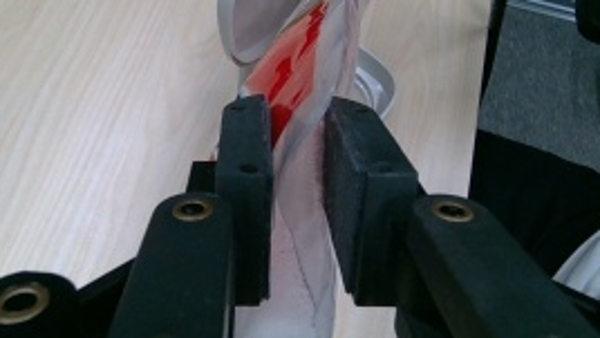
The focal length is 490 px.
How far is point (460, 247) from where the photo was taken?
2.79 inches

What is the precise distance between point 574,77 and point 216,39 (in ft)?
3.465

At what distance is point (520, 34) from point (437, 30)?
901 millimetres

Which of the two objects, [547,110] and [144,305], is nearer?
[144,305]

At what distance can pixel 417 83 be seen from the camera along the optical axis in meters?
0.434

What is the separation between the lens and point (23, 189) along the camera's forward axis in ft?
1.203

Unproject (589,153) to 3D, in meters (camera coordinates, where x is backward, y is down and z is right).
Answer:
(-1.115, -0.037, 0.636)

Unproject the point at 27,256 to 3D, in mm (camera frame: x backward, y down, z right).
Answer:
(-348, 65, -201)

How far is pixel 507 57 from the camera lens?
1200mm

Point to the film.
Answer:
(298, 148)

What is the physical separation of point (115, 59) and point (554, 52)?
1137mm

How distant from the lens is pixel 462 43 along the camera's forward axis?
0.455m

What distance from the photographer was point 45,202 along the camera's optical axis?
364 mm

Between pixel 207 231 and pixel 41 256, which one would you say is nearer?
pixel 207 231

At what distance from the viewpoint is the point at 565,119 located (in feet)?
3.754

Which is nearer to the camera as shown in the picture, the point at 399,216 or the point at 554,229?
the point at 399,216

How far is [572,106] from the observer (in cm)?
116.0

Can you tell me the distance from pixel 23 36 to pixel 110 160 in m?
0.156
